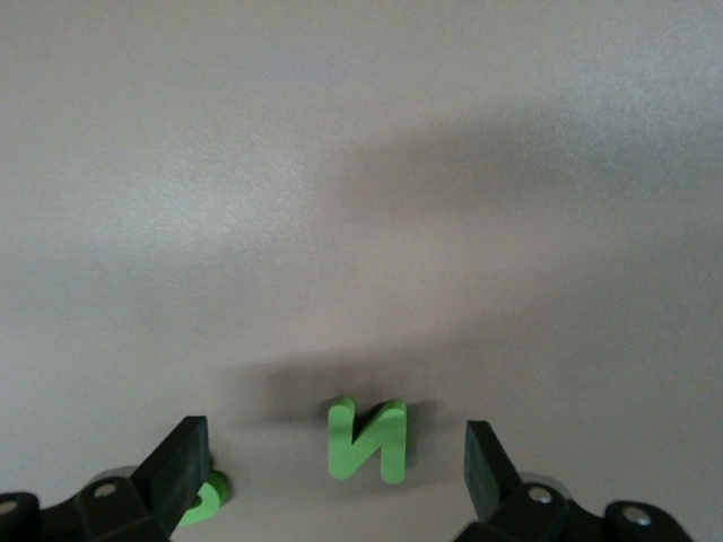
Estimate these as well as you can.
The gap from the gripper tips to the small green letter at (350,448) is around 1 cm.
